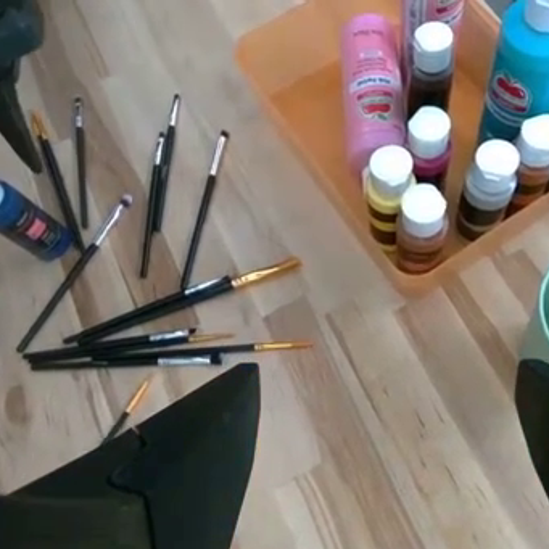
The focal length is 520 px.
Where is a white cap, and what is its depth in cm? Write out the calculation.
Position in the image: (429, 126)
Edge pixels: (429, 107), (429, 158)
Span in pixels = 158 - 107 = 51 px
Physical span ≈ 3.3 cm
Distance = focal length * physical span / span in pixels = 520 * 3.3 / 51 = 33.6 cm
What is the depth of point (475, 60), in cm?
45.0
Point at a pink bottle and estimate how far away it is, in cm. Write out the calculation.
Position in the image: (375, 105)
Edge pixels: (345, 95), (403, 92)
Span in pixels = sqrt((403 - 345)^2 + (95 - 92)^2) = 58 px
Physical span ≈ 4.6 cm
Distance = focal length * physical span / span in pixels = 520 * 4.6 / 58 = 41.2 cm
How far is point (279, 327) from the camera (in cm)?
40.2
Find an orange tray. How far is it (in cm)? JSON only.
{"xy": [290, 50], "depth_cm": 45.2}
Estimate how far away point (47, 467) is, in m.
0.38
